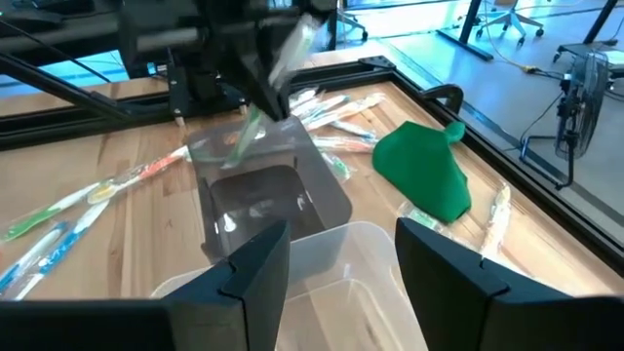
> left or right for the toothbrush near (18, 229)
Left
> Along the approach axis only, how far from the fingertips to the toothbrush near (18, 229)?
21.4 cm
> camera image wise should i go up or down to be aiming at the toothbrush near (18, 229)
Down
